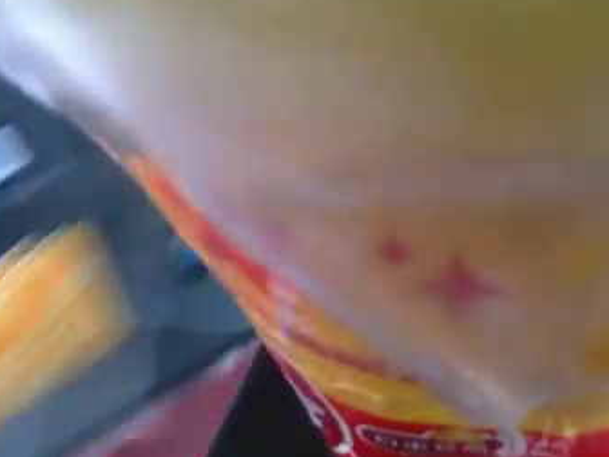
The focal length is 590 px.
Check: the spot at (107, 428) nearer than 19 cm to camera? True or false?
False
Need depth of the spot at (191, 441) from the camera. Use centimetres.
The distance from the camera to the spot at (191, 441) is 27.7 cm.
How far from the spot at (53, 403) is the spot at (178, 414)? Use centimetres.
Taking depth into account, the spot at (178, 414) and the spot at (53, 403) are 4.9 cm apart.
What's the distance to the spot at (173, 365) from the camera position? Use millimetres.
The spot at (173, 365) appears at a camera distance of 277 mm.
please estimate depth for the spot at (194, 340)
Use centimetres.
The range from the camera to the spot at (194, 340) is 28.2 cm.
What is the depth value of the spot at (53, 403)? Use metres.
From the viewpoint of this photo, the spot at (53, 403) is 0.262 m away.
